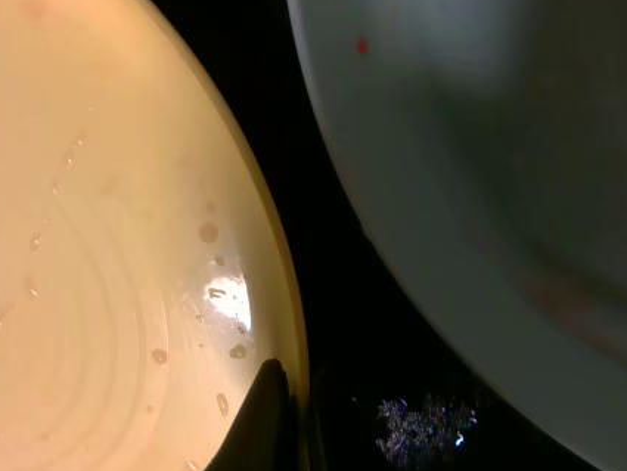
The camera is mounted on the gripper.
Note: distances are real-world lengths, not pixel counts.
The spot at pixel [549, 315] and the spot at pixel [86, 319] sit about 96 mm from each other.
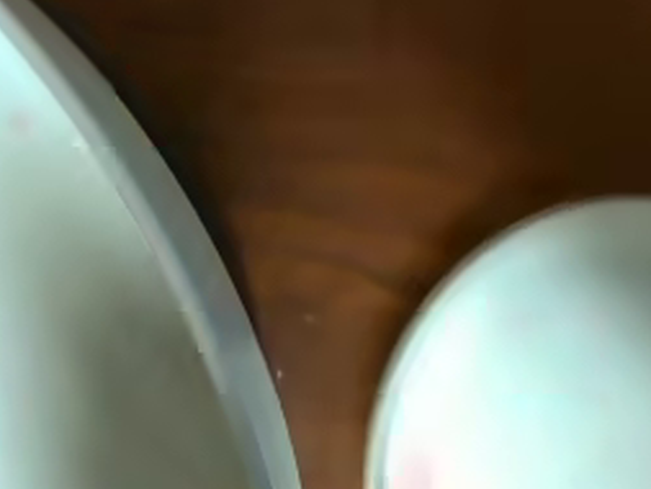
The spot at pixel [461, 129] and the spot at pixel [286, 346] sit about 100 mm from each other.
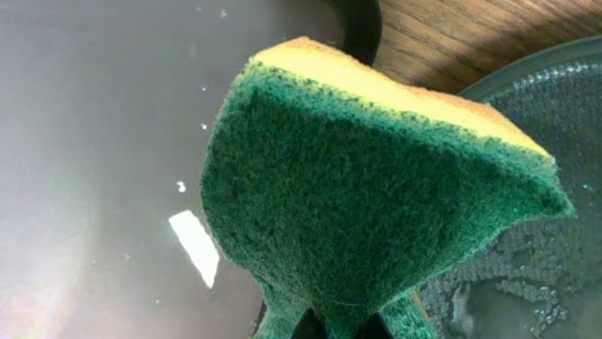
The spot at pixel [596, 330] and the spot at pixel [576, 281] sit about 47 mm from each other.
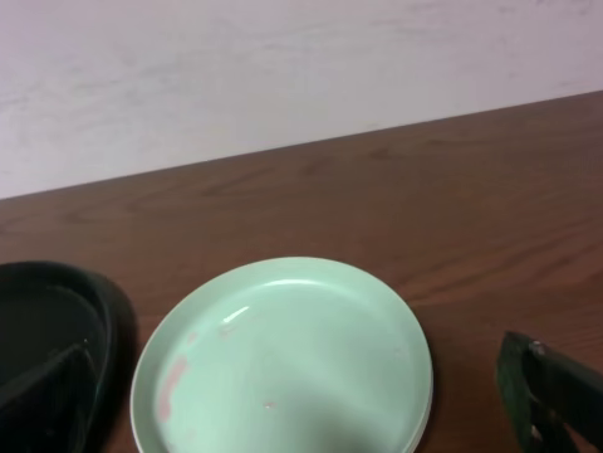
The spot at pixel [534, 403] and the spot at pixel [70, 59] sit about 617 mm from each other.
